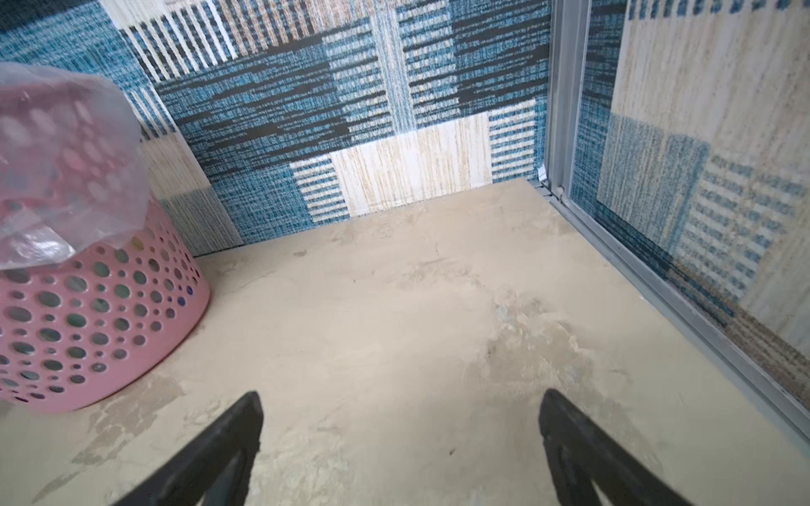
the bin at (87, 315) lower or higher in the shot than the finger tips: higher
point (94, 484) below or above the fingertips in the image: below
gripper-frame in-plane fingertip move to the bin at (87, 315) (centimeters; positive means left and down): (+28, +8)
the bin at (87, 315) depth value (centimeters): 25
